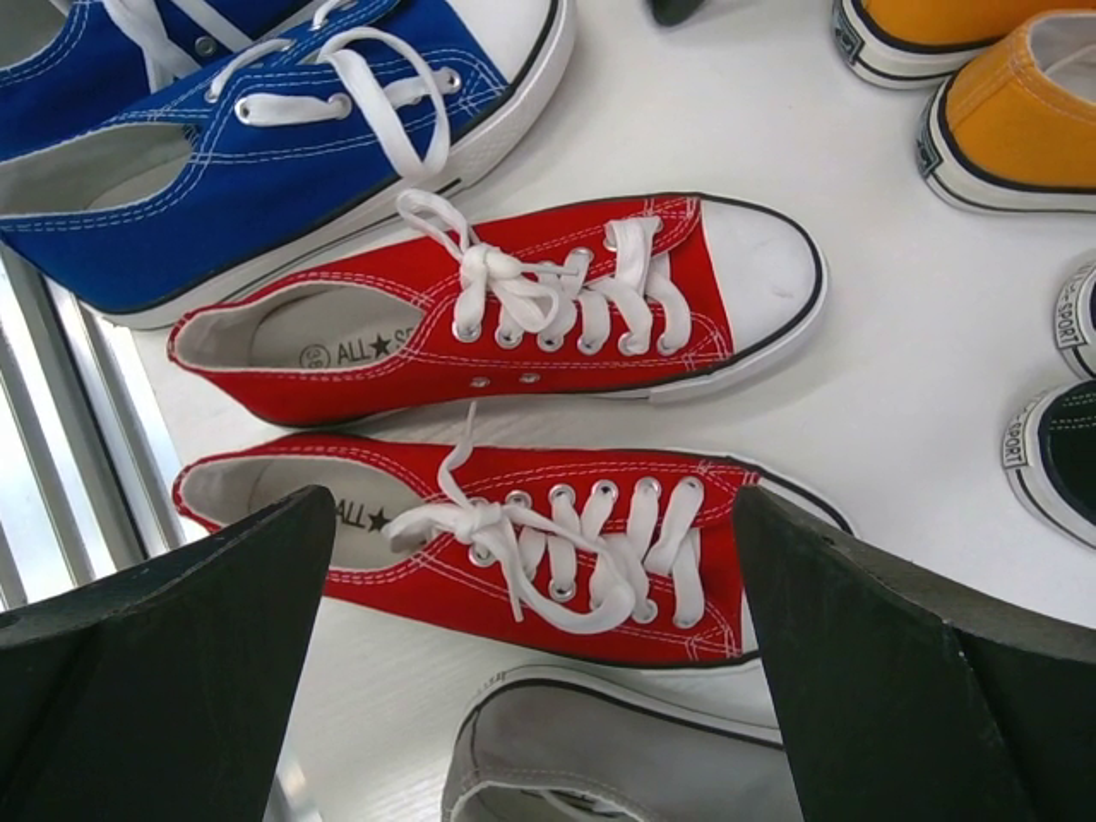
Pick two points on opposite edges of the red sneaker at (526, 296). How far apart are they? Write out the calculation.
Physical size ≈ 23.9 cm
Edges: (181, 321), (825, 276)
Apparent size = √((825 - 181)² + (321 - 276)²) = 646 px
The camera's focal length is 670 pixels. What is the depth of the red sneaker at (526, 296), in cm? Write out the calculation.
Distance = focal length × physical size / apparent size = 670 × 23.9 / 646 = 24.8 cm
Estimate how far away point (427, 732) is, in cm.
28.0
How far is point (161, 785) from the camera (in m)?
0.083
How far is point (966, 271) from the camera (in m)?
0.308
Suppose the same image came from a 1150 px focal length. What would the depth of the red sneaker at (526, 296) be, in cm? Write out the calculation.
Distance = focal length × physical size / apparent size = 1150 × 23.9 / 646 = 42.5 cm
